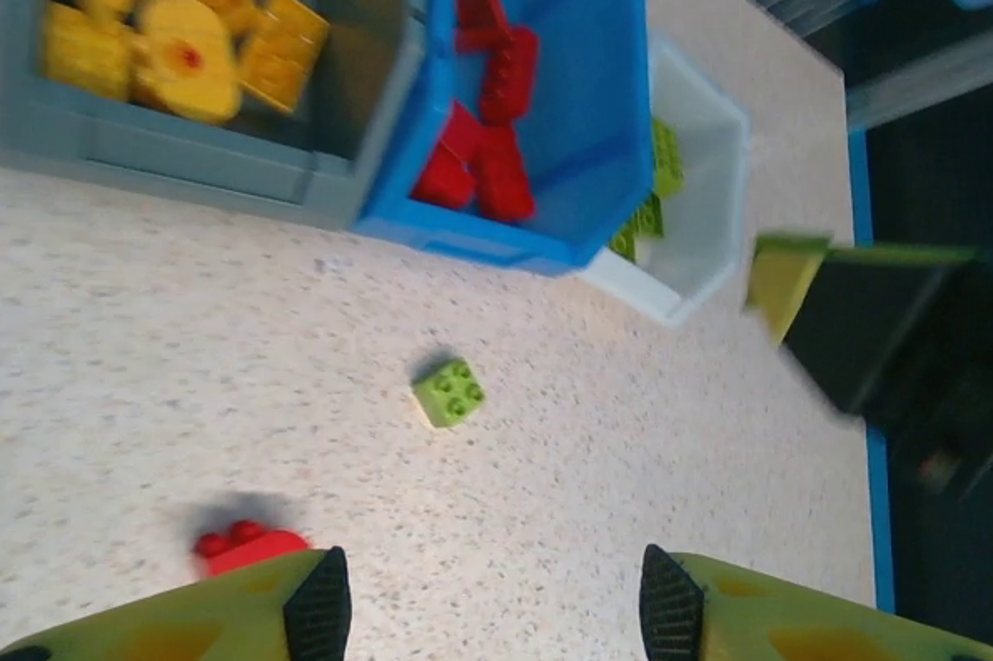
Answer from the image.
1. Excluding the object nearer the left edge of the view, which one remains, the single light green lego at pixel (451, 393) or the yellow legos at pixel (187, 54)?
the single light green lego
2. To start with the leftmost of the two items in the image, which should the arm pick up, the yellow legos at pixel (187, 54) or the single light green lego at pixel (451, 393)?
the yellow legos
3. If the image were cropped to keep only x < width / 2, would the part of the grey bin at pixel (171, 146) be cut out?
no
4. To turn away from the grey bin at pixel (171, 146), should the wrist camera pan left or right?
right
